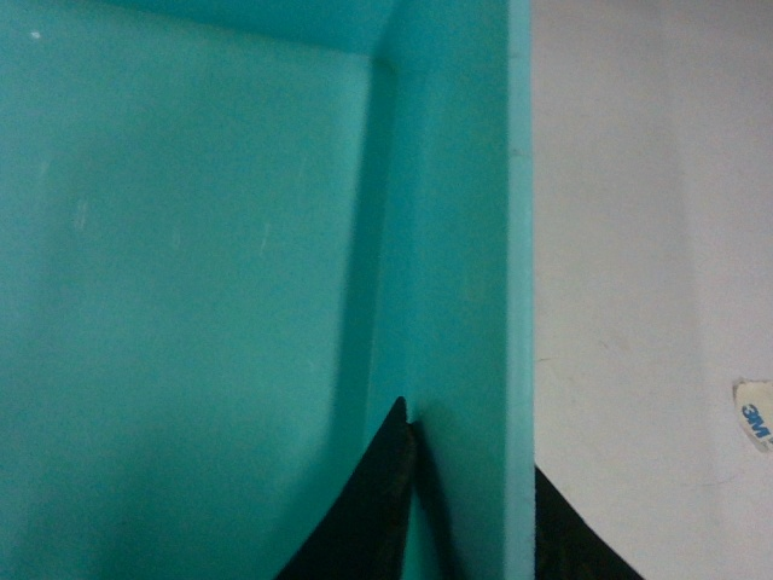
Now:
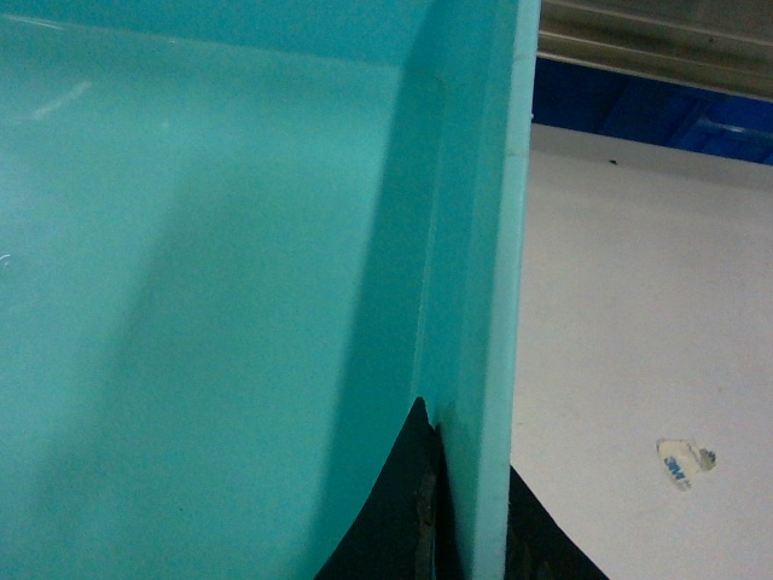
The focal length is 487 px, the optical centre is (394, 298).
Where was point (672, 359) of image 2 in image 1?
[642, 289]
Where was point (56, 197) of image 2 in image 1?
out of view
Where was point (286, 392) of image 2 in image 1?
out of view
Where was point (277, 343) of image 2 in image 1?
out of view
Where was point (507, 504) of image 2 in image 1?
on the gripper
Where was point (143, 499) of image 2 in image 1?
out of view
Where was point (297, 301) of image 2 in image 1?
out of view
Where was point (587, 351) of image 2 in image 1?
hidden
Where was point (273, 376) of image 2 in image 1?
out of view
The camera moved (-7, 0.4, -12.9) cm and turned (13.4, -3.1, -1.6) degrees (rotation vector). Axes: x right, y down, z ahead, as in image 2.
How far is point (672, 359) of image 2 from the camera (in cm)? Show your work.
Match in image 1: (642, 289)
Lens distortion: small
Without the rotation = (642, 289) rotated by (-13.4, 3.1, 1.6) degrees = (682, 414)
Shift in y = 414 - 359 = 55 px
Pixels from centre = 414 - 298 = 116 px
Depth = (focal length × move down - pixels from centre × move ahead) / shift = (487 × 0.4 - 116 × (-12.9)) / 55 = (194.8 - (-1496.4)) / 55 = 1691.2 / 55 = 30.7 cm
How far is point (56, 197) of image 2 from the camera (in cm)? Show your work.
Match in image 1: out of view, so can't triangulate
Depth ≈ 17.7 cm
